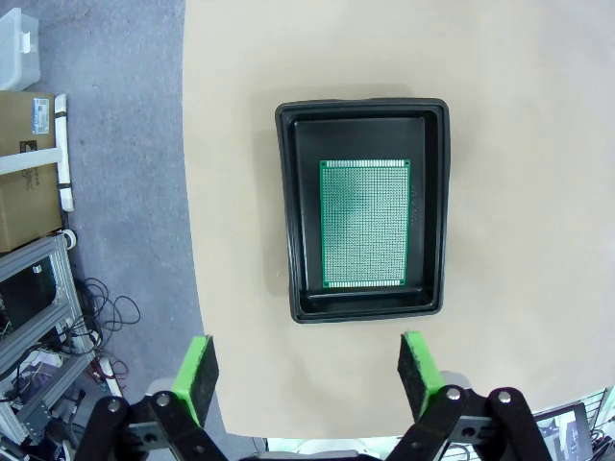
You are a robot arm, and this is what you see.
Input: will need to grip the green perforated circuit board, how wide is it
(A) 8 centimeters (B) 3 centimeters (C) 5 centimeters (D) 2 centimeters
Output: (A)
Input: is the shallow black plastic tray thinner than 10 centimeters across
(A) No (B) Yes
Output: (A)
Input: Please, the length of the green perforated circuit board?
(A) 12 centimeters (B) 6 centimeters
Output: (A)
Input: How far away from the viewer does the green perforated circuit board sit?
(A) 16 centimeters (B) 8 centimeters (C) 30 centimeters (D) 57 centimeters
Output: (C)
